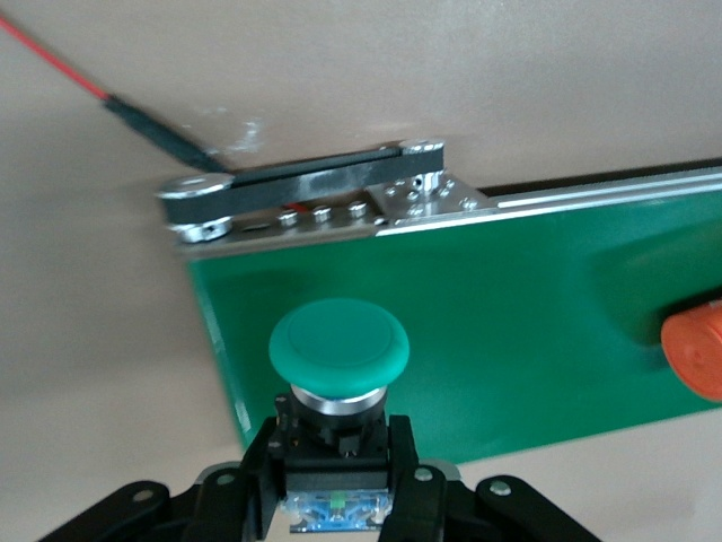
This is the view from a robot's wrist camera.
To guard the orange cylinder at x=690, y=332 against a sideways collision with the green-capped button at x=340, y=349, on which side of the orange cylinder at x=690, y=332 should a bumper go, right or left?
left
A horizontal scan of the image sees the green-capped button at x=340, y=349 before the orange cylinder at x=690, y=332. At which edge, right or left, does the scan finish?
right
